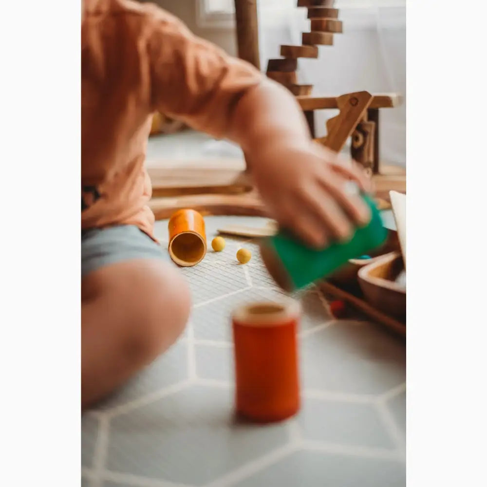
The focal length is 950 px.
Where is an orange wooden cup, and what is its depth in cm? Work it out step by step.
Location: (267, 360)
Edge pixels: (267, 302), (267, 421)
Size in the image = 421 - 302 = 119 px
Real size ≈ 10.0 cm
Distance from the camera = focal length * real size / size in the image = 950 * 10.0 / 119 = 79.8 cm
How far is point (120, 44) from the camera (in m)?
0.77
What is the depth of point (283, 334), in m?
0.80
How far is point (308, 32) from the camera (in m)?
0.83
